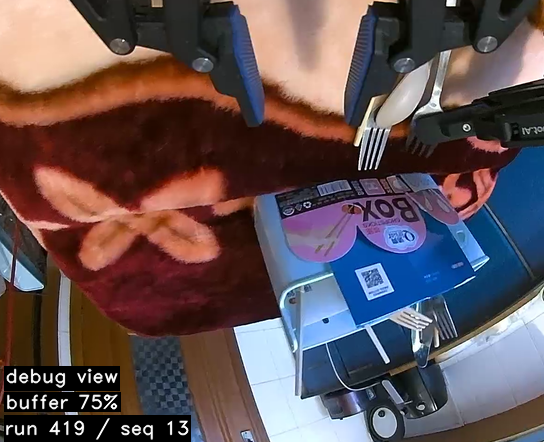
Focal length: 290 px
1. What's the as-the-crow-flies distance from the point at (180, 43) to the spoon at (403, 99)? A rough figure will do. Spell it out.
Fifteen centimetres
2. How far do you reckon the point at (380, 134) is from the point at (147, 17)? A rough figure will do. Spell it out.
Seventeen centimetres
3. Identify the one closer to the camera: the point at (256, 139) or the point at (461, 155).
The point at (256, 139)
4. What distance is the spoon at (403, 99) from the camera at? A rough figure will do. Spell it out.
Sixteen centimetres
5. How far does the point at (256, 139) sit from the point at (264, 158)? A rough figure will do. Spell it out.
Two centimetres
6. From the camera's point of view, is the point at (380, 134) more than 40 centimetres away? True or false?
False
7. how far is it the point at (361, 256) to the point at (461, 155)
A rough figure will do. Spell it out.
Seventeen centimetres
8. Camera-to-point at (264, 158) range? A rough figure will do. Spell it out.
Nineteen centimetres
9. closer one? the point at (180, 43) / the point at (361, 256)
The point at (180, 43)
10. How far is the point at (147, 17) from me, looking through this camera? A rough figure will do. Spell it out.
Six centimetres
